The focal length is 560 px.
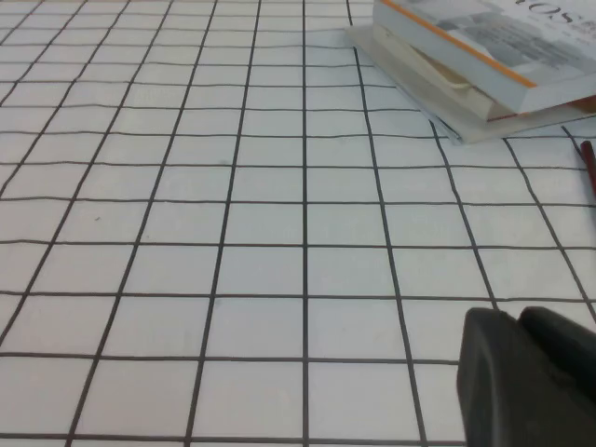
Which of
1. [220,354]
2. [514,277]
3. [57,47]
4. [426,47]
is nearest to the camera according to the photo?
[220,354]

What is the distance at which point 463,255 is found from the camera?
1.046ft

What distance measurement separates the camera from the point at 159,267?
31.3 centimetres

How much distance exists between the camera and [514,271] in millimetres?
309

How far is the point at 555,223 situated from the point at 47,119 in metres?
0.366

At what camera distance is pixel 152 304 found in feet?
0.961

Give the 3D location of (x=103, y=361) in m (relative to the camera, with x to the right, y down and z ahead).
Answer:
(-0.088, 0.061, 0.266)

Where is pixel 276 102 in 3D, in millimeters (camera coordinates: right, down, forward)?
(-13, -103, 453)

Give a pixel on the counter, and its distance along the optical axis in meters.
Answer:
(234, 234), 0.334 meters

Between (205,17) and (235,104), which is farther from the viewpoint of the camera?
(205,17)

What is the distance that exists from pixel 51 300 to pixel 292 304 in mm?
126

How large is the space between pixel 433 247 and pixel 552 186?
4.11 inches

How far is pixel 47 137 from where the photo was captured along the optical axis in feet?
1.362

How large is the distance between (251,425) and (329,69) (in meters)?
0.345

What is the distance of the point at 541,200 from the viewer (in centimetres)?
35.6

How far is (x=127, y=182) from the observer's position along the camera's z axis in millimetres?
374

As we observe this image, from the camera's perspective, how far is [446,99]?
440 millimetres

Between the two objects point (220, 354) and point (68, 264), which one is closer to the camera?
point (220, 354)
